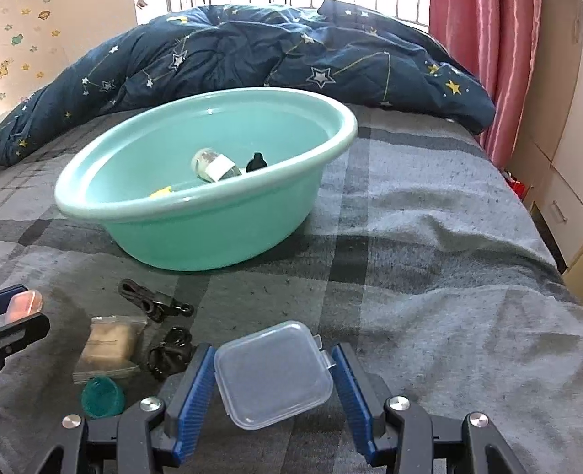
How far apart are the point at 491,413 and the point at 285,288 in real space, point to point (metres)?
Approximately 0.169 metres.
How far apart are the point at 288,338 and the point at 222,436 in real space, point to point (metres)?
Approximately 0.077 metres.
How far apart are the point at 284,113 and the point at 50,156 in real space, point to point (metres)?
Approximately 0.667 metres.
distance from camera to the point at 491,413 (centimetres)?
11.3 centimetres.
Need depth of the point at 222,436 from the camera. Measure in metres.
I'd say 0.123 metres.
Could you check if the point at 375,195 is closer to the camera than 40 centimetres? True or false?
true
